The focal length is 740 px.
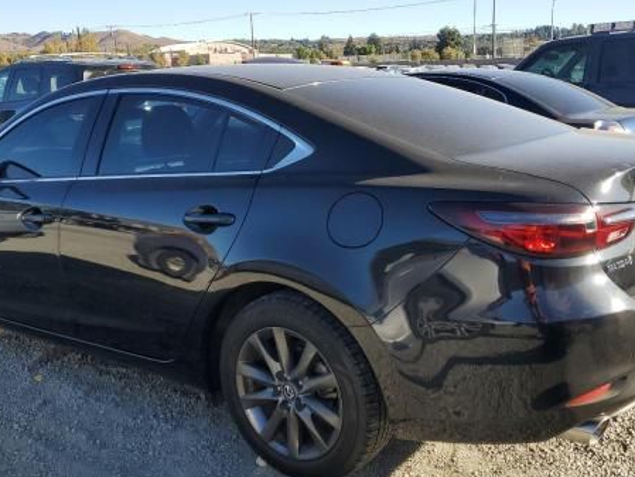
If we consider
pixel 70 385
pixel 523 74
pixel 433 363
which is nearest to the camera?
pixel 433 363

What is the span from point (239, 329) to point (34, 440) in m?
1.23

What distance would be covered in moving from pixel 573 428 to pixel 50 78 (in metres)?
10.2

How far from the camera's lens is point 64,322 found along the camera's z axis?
12.2 feet

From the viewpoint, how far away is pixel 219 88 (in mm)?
3256

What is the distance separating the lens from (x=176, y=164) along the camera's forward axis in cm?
331

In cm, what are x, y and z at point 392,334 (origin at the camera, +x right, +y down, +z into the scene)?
(26, 34, 259)

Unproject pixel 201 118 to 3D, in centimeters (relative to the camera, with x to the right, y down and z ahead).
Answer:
(-51, -53, 329)

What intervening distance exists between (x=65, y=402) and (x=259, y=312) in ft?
4.83

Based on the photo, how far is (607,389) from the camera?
2574mm

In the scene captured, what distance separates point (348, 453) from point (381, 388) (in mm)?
312

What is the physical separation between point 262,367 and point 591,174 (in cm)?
146

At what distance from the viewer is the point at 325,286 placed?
269 cm

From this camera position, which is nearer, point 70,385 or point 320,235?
point 320,235

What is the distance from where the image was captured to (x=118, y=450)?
3316 millimetres

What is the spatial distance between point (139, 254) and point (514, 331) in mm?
1671

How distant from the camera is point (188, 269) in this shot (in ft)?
10.2

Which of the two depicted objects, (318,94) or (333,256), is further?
(318,94)

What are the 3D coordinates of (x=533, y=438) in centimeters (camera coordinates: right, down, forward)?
(75, 69, 258)

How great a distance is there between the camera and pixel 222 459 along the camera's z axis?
321 cm

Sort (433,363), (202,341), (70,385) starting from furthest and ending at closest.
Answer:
1. (70,385)
2. (202,341)
3. (433,363)

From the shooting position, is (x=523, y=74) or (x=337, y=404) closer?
(x=337, y=404)

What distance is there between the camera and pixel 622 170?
2.70 meters
